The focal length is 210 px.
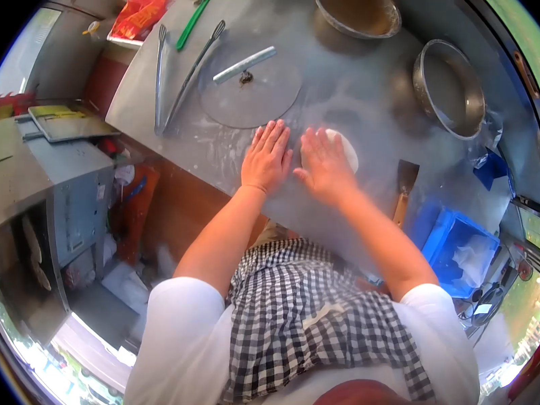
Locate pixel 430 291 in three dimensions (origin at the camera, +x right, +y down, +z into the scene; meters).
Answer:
(0.246, 0.134, 0.226)

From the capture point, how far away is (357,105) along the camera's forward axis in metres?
0.43

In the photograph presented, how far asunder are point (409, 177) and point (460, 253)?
0.45m

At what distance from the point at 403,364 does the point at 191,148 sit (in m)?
0.56

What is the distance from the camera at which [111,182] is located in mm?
854

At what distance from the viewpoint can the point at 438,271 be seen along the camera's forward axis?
55.6 cm

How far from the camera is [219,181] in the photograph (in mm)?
497

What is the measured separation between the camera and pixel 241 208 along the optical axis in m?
0.39

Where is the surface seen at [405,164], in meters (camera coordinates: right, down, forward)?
(0.350, -0.105, 0.455)

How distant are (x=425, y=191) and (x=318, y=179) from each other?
0.35 metres

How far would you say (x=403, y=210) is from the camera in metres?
0.48

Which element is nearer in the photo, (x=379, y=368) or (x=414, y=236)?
(x=379, y=368)

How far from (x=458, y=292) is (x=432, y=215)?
46.7 centimetres

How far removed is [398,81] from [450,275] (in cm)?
74.4

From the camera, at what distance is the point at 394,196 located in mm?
479

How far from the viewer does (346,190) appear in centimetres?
38.7

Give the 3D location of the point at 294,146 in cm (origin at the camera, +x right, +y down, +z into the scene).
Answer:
(5.4, -12.9, 46.3)

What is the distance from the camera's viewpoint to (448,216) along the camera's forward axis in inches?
17.29

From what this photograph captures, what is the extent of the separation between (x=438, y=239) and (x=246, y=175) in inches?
22.47

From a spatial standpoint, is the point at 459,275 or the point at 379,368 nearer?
the point at 379,368
